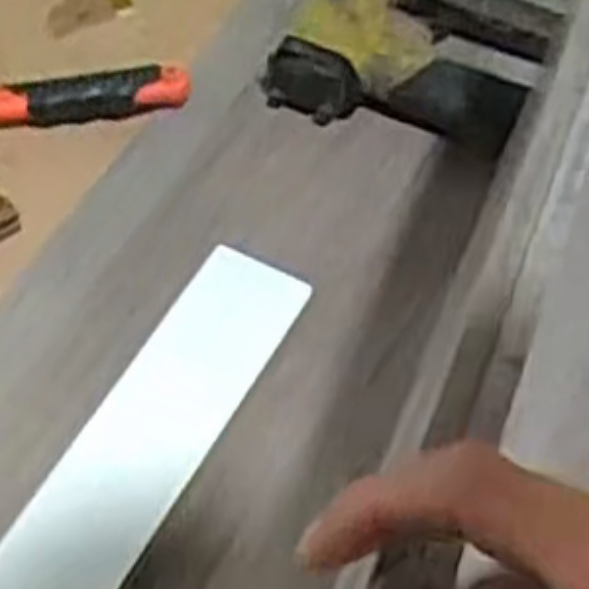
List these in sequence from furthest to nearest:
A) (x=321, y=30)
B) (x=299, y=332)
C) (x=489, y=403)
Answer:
(x=321, y=30), (x=299, y=332), (x=489, y=403)

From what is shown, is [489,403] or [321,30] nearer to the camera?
[489,403]

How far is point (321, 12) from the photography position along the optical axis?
71.6cm

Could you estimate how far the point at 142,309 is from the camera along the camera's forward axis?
0.611 m

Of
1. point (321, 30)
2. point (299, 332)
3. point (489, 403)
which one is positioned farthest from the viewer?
point (321, 30)

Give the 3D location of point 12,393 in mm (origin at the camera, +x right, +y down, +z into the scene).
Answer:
(-130, 46, 594)

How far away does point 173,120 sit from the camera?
69.3cm

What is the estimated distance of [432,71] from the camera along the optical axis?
0.690 metres

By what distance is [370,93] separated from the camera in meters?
0.696

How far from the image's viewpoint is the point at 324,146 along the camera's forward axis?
696 millimetres

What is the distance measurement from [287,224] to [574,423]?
171 mm

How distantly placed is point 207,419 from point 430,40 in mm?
243

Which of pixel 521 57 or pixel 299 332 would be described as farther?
pixel 521 57

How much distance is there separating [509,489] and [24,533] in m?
0.316

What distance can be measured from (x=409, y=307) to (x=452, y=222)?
0.215 feet

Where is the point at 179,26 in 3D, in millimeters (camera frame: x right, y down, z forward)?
(-68, -159, 765)

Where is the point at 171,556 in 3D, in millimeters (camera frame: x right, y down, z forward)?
(-50, 107, 529)

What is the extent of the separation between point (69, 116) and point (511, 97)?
23.6cm

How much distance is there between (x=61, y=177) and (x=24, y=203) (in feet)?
0.092

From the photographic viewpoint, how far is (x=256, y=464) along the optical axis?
562 mm

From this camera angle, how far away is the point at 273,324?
2.127 ft

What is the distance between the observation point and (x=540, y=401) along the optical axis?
603 millimetres
